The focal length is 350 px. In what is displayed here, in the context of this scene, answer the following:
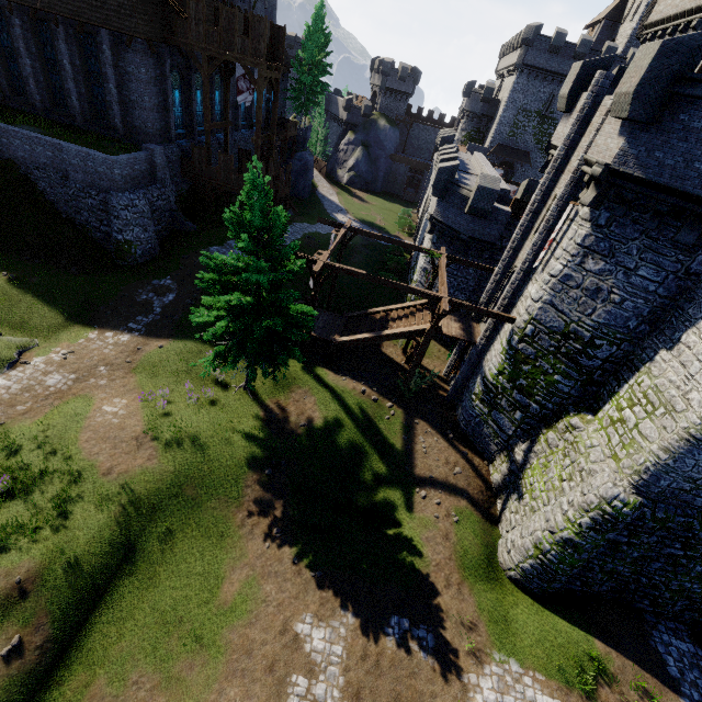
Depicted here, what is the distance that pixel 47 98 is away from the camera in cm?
2406

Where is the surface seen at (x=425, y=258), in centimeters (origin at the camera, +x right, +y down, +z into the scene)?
(569, -713, 2698)

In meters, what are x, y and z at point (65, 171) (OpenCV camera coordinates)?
(-18.18, -11.41, 22.33)

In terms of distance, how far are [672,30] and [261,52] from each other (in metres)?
21.8

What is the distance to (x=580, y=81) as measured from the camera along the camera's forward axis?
15.5 m

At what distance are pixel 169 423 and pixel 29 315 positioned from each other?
12.1m

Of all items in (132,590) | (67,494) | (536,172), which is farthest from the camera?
(536,172)

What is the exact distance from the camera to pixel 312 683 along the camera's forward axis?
425 inches

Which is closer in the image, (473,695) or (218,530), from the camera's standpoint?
(473,695)

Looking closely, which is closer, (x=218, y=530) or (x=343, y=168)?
(x=218, y=530)

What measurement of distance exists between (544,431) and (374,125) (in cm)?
5853

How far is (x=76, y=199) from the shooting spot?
22.9m

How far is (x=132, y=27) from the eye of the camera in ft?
68.2

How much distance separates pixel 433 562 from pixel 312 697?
601 centimetres

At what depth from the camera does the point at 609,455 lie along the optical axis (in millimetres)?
12922

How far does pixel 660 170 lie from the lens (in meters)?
10.7

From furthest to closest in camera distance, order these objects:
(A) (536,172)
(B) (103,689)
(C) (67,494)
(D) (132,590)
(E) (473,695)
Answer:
(A) (536,172)
(C) (67,494)
(D) (132,590)
(E) (473,695)
(B) (103,689)

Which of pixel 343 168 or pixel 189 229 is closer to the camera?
pixel 189 229

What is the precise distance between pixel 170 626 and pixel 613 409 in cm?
1737

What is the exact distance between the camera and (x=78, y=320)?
20.6 metres

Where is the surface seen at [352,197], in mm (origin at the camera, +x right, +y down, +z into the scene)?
(257, -23881, 54781)

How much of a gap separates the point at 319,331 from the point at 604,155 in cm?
1525

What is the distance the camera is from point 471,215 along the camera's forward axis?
2248cm
